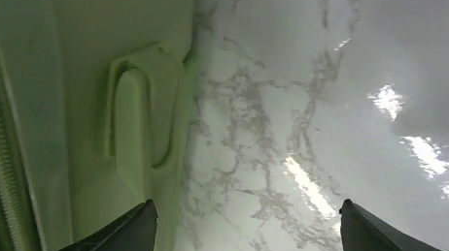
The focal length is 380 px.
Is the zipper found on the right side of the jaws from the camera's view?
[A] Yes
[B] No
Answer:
[B]
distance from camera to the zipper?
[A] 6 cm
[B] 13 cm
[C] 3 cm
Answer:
[B]
